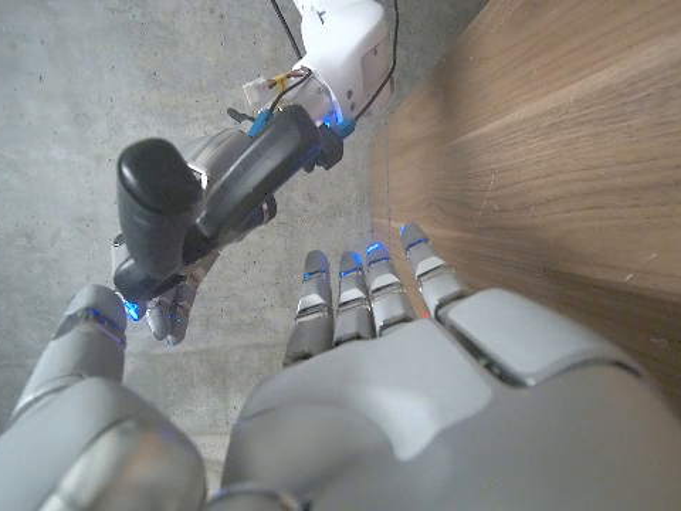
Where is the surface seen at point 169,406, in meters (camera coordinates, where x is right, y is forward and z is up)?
(-0.565, 1.032, -0.459)

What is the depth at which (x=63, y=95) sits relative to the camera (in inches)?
34.62

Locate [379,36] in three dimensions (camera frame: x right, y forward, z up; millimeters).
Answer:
(41, 340, 212)

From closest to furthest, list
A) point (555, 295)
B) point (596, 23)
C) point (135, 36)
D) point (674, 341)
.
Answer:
point (674, 341), point (596, 23), point (555, 295), point (135, 36)

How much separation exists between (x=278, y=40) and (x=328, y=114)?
2.286 ft

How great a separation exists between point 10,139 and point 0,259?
12.72 inches

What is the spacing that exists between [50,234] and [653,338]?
128.4cm

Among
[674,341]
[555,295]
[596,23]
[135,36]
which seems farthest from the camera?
[135,36]

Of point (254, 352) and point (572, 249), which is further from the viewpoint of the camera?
point (254, 352)

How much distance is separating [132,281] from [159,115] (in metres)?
0.87

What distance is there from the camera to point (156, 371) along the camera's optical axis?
3.318ft

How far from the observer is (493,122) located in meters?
0.33

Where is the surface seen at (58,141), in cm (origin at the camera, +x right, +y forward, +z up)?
(-79.8, 89.6, 29.7)

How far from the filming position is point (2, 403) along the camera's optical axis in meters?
1.00

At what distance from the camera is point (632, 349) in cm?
19.3

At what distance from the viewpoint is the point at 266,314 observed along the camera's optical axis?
100.2 cm

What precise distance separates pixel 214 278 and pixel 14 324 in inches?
24.92

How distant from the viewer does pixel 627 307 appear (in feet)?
0.64

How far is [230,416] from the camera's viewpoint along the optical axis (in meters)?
1.05

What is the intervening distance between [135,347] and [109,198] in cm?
42.9

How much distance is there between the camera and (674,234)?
16.8cm

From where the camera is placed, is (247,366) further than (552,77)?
Yes

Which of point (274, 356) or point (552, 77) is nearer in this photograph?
point (552, 77)
